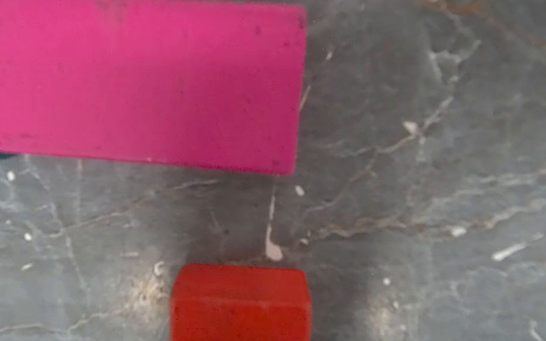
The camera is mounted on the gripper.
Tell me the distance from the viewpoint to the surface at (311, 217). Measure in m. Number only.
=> 0.092
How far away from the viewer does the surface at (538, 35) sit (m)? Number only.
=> 0.084
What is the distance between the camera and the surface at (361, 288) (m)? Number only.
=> 0.096
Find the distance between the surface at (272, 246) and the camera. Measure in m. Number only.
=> 0.093
